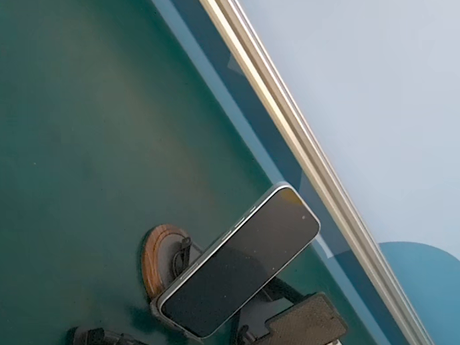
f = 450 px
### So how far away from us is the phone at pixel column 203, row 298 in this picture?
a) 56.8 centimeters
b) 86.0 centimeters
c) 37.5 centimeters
c

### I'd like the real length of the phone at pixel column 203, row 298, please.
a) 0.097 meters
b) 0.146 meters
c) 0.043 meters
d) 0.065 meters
b

